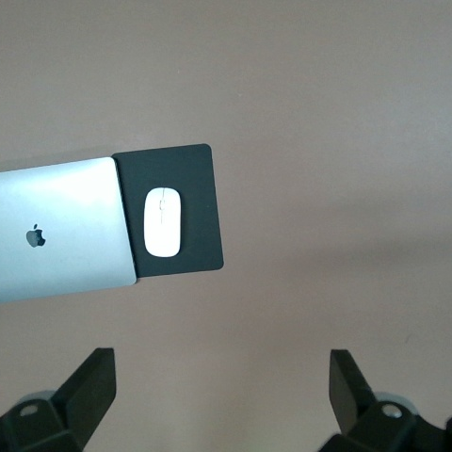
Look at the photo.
**the white mouse how wide
In cm, please. Tell me briefly.**
About 5.7cm, judging by the image.

**How long would the white mouse be if I held it up to a ruler, in cm? Answer in a sentence.**
That's around 11.1cm.

